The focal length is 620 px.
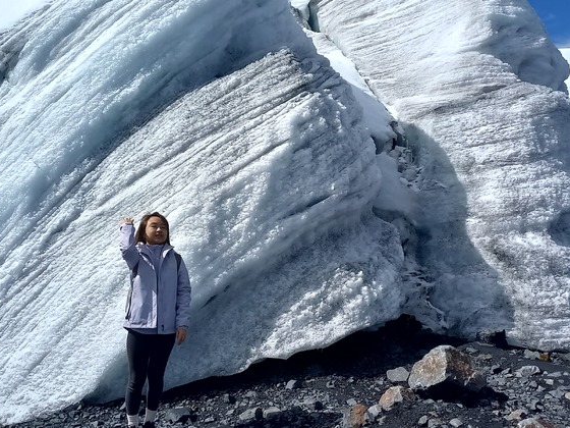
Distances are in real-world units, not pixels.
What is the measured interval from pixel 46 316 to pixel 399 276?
12.8 feet

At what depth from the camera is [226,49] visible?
836cm

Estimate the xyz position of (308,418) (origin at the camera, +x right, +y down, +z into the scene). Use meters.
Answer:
(0.22, 1.86, 5.67)

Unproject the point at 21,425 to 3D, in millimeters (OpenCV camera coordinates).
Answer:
(-2546, 2044, 5999)

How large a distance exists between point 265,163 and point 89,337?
2.61m

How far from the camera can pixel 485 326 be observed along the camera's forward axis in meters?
7.44

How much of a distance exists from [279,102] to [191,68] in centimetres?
148

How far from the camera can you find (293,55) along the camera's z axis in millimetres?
7950

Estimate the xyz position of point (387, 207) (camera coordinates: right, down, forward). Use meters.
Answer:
(1.35, -0.09, 8.22)

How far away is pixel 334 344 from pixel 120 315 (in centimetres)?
230

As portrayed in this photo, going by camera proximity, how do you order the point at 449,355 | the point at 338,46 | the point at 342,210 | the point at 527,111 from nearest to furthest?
1. the point at 449,355
2. the point at 342,210
3. the point at 527,111
4. the point at 338,46

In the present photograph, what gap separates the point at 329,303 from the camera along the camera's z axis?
21.7 feet

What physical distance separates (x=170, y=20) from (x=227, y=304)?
3.75 meters

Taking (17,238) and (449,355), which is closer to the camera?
(449,355)

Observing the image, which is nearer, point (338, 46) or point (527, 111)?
point (527, 111)

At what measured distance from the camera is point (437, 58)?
10083mm

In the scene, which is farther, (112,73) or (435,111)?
(435,111)

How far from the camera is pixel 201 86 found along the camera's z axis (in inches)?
313

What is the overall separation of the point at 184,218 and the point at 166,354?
1.85 metres

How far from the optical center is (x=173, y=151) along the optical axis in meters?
7.29

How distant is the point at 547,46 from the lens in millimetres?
10560

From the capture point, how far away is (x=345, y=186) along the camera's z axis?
7.05 meters

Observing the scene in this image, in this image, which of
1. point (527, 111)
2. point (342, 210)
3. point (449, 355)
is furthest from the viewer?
point (527, 111)
